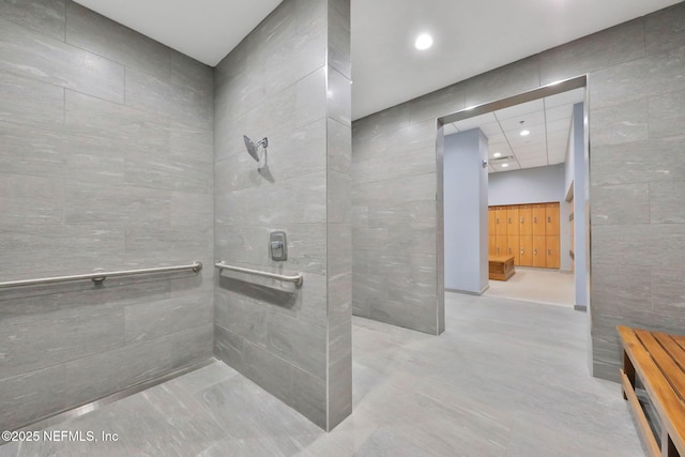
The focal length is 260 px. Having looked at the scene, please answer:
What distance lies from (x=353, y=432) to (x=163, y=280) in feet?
6.15

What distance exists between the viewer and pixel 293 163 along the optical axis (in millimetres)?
1762

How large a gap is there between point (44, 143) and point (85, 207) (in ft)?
1.46

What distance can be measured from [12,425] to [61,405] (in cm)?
21

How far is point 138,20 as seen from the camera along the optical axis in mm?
1974

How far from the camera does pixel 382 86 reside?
2949mm

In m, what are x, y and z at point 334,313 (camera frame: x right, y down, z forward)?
(-0.05, 0.53, 1.62)

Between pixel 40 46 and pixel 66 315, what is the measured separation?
70.3 inches

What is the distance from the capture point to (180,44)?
2219 mm

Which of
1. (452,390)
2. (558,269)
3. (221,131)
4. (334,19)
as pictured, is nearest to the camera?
(334,19)

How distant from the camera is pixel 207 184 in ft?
8.11

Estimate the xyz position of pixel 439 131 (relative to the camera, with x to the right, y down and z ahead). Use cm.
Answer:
(118, -118, 316)

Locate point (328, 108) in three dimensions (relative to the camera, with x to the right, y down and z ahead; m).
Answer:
(-0.09, -0.73, 1.58)

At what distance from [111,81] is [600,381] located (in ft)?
14.6

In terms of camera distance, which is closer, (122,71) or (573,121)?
(122,71)

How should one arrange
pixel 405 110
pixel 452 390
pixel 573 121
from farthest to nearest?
1. pixel 573 121
2. pixel 405 110
3. pixel 452 390

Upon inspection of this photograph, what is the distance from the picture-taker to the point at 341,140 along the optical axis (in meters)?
1.68

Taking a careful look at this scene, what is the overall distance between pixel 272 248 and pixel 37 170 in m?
1.57

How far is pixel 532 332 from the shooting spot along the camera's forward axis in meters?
3.10

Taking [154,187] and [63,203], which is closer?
[63,203]

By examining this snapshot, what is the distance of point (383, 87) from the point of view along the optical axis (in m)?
2.97

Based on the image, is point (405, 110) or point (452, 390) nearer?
point (452, 390)

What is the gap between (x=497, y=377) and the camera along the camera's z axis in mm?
2150
